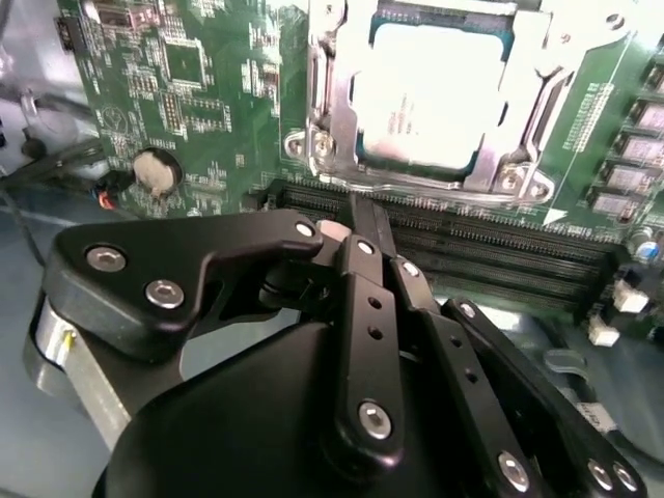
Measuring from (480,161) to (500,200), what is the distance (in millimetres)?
21

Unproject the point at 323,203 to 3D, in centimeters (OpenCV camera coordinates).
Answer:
(-0.3, -1.8, 17.8)

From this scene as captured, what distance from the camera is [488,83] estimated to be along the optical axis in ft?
0.42

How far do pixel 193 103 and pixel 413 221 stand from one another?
0.10m

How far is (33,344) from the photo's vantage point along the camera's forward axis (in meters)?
0.08

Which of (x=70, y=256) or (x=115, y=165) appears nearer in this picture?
(x=70, y=256)

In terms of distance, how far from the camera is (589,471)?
3.04 inches

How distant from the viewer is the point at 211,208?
19.9 centimetres

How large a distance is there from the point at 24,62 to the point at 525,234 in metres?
0.24

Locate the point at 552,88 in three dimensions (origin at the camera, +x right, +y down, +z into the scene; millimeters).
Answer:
(69, -49, 127)

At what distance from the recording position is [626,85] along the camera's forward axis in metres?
0.12

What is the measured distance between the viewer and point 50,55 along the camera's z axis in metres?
0.19

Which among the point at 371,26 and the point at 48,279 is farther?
the point at 371,26

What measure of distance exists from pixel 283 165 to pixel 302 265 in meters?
0.07

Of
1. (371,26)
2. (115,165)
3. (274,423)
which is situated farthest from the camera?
(115,165)

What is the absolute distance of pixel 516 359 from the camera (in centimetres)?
10.8

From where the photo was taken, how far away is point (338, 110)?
146 mm

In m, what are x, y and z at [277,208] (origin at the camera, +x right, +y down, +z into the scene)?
(-0.022, -0.016, 0.172)

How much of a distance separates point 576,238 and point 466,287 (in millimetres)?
49

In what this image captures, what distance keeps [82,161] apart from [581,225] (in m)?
0.24

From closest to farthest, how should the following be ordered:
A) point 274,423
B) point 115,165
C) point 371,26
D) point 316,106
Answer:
point 274,423, point 371,26, point 316,106, point 115,165

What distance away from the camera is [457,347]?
0.315 ft

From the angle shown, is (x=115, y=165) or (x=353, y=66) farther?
(x=115, y=165)
